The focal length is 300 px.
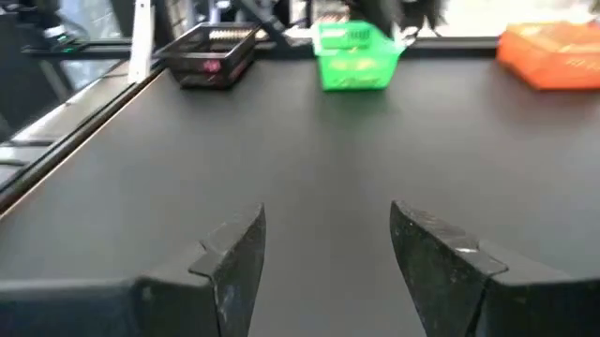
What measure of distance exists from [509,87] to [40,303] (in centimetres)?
52.5

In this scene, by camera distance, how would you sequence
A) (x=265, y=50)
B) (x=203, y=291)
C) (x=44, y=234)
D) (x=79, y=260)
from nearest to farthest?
(x=203, y=291), (x=79, y=260), (x=44, y=234), (x=265, y=50)

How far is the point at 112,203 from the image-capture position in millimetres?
266

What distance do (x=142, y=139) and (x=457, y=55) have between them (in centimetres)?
51.4

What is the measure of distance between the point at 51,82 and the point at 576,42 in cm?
268.3

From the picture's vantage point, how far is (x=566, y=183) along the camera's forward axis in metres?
0.266

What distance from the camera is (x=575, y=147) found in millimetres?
308

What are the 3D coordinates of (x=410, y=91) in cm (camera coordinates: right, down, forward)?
(15.5, -10.6, 42.7)

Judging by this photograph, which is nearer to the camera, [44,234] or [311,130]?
[44,234]

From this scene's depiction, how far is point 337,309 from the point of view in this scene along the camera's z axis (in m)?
0.186

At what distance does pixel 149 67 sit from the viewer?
19.75 inches

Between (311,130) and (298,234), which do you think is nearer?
(298,234)

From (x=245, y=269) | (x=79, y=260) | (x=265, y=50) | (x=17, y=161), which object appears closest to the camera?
(x=245, y=269)

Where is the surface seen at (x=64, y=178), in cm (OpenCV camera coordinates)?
(-23.2, 1.2, 29.7)

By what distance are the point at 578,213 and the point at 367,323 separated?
19.8 cm

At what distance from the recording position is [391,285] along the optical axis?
0.649 feet

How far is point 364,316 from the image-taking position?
18.2 cm

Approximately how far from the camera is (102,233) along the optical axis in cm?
23.9

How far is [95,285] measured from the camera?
3.6cm

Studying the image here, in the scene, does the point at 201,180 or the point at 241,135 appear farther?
the point at 241,135

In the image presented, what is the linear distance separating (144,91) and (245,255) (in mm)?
461

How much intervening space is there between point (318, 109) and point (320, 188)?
152mm

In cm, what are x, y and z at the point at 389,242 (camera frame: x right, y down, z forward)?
(6.6, 5.6, 22.4)
